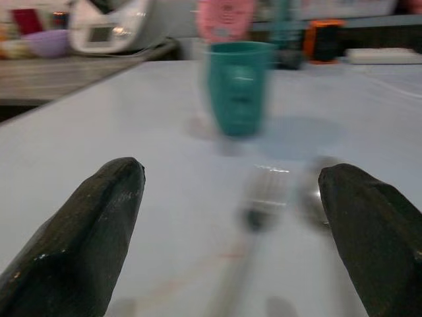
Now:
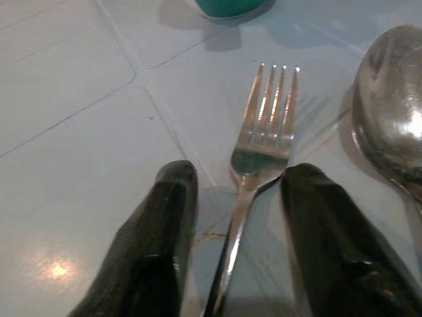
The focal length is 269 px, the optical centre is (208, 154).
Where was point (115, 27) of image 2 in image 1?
[160, 132]
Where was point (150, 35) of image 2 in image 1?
[184, 140]
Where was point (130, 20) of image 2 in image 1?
[170, 130]
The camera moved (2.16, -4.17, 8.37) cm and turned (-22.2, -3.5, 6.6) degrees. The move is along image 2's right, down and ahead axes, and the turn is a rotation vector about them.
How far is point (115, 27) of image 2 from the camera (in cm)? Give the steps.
In image 1: (160, 132)
Lens distortion: small
With the camera's turn undone = (160, 132) rotated by (22.2, 3.5, -6.6) degrees = (164, 24)
Shift in x = 164 − 115 = 49 px
Pixels from centre = 164 − 208 = -44 px
Depth = (focal length × move right − pixels from centre × move ahead) ÷ shift = (269 × 2.16 − (-44) × 8.37) ÷ 49 = (581.04 − (-368.28)) ÷ 49 = 949.32 ÷ 49 = 19.4 cm
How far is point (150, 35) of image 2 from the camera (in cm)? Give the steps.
In image 1: (184, 140)
Lens distortion: small
With the camera's turn undone = (184, 140) rotated by (22.2, 3.5, -6.6) degrees = (191, 30)
Shift in x = 191 − 150 = 41 px
Pixels from centre = 191 − 208 = -17 px
Depth = (focal length × move right − pixels from centre × move ahead) ÷ shift = (269 × 2.16 − (-17) × 8.37) ÷ 41 = (581.04 − (-142.29)) ÷ 41 = 723.33 ÷ 41 = 17.6 cm
